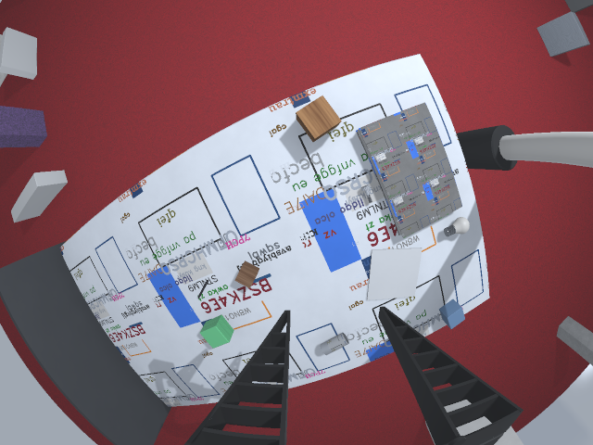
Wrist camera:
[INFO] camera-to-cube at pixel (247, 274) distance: 0.388 metres
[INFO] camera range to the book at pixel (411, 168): 0.357 metres
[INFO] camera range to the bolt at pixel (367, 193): 0.377 metres
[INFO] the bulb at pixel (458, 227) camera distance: 0.371 metres
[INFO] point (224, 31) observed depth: 0.865 metres
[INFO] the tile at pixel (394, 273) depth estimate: 0.412 metres
